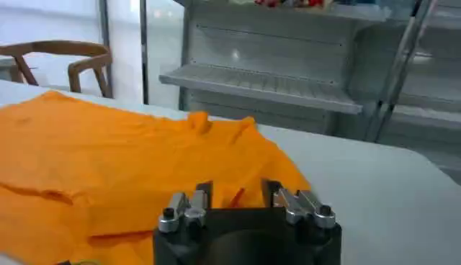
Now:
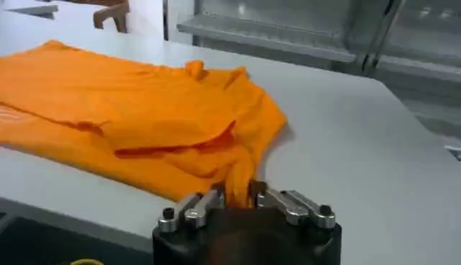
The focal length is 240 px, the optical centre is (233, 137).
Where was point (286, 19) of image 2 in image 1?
[280, 67]
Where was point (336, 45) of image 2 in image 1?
[338, 95]
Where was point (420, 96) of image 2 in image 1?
[436, 147]
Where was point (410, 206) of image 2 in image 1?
out of view
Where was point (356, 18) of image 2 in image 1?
[356, 66]
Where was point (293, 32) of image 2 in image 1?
[289, 82]
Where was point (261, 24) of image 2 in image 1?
[253, 73]
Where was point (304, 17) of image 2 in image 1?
[299, 66]
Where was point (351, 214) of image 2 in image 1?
out of view
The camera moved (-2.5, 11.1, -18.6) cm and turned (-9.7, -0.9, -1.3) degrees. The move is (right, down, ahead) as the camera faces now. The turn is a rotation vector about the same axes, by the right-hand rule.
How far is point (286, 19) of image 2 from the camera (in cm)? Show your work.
Same point in image 1: (280, 67)
Lens distortion: small
With the camera's turn undone = (280, 67) rotated by (9.7, 0.9, 1.3) degrees = (289, 21)
Parallax in x = 289 - 286 = 3 px, too small to triangulate
Estimated depth ≈ 144.0 cm
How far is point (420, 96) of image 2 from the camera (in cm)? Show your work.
Same point in image 1: (436, 147)
Lens distortion: small
With the camera's turn undone = (436, 147) rotated by (9.7, 0.9, 1.3) degrees = (444, 111)
Parallax in x = 444 - 420 = 24 px
Pixels from centre = 444 - 233 = 211 px
Depth = (focal length × move right - pixels from centre × move ahead) / parallax = (240 × (-2.5) - 211 × (-18.6)) / 24 = (-600 - (-3924.6)) / 24 = 3324.6 / 24 = 138.5 cm
